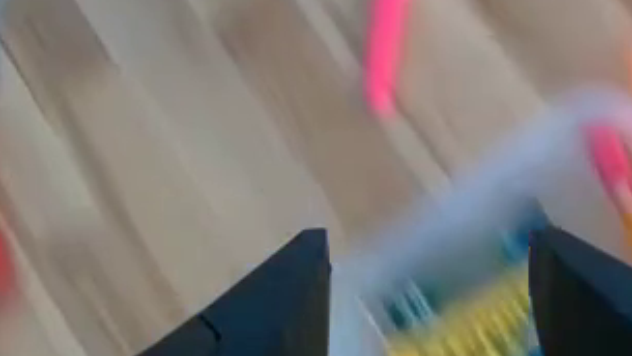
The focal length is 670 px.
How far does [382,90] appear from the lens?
0.871ft

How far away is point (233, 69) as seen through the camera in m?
0.288

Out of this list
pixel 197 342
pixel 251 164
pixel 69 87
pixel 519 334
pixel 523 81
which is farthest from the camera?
pixel 69 87

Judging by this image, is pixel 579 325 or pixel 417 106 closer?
pixel 579 325

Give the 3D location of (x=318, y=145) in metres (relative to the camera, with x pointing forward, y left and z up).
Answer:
(0.277, -0.002, 0.013)

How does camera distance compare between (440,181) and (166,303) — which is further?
(166,303)

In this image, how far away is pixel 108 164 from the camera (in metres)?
0.306

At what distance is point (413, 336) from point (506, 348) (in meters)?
0.051

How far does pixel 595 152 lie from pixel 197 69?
0.547 ft

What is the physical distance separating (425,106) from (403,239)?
53 mm

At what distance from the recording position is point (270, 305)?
0.256 feet

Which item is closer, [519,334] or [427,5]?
[519,334]

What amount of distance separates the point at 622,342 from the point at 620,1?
0.203m

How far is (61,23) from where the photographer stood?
315mm

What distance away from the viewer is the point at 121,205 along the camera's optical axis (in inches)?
11.96

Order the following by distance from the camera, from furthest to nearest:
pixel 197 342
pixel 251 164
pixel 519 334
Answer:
pixel 251 164
pixel 519 334
pixel 197 342

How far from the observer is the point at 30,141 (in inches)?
12.55

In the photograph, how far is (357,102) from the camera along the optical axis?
10.68 inches

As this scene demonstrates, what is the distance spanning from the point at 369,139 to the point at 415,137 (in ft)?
0.061

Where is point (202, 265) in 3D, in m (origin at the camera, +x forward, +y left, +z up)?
(0.292, 0.047, -0.037)

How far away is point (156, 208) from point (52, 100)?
7.2cm

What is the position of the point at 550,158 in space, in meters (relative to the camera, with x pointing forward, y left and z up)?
(0.247, -0.089, 0.007)

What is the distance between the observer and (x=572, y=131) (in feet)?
0.802
